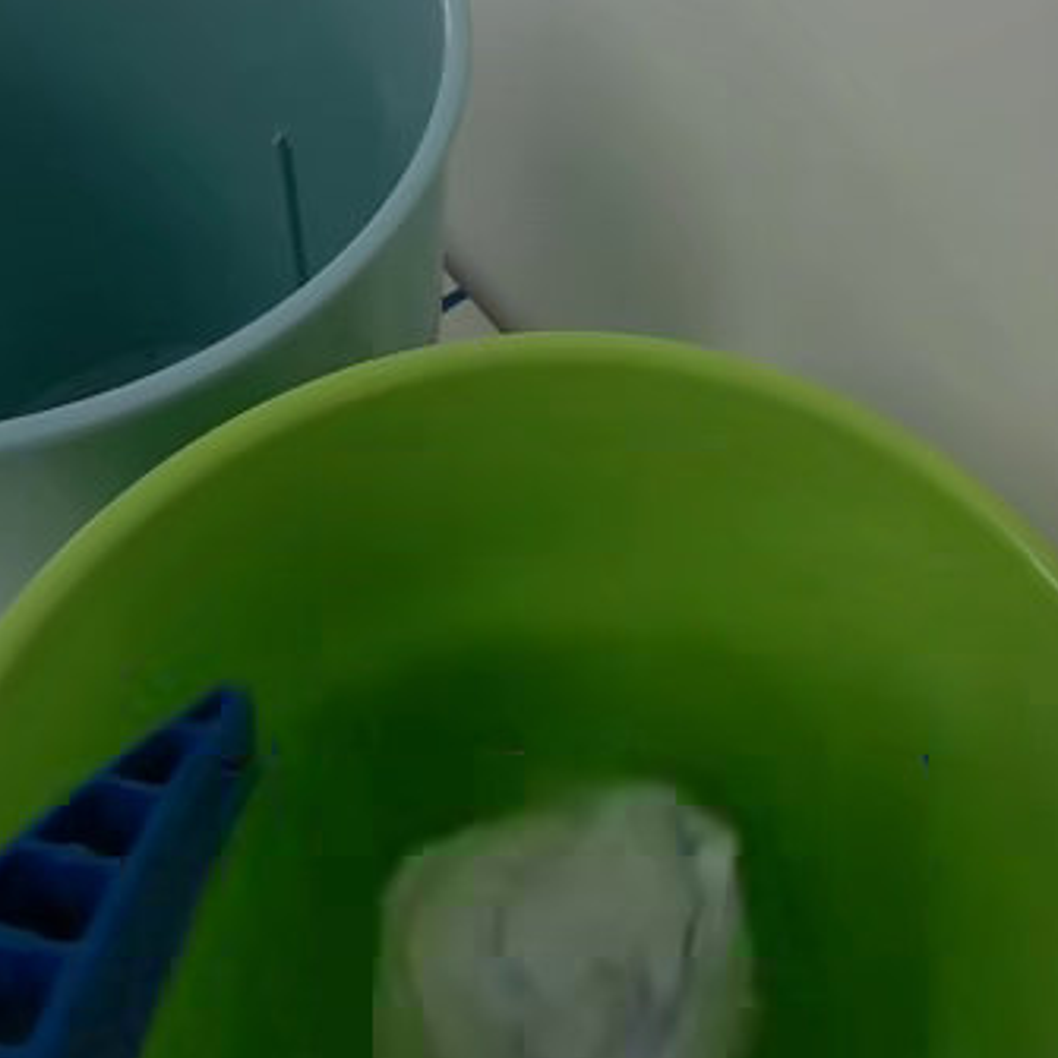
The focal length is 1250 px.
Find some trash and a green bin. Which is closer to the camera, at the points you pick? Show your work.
Trash: at (563, 986), depth ≈ 26.3 cm
Green bin: at (961, 604), depth ≈ 20.0 cm
Comparison: 20.0 < 26.3
Closer: green bin
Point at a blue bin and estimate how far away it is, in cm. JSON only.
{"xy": [143, 127], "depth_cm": 33.8}
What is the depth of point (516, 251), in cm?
42.3
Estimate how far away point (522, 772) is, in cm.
27.9
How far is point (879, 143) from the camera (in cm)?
27.0
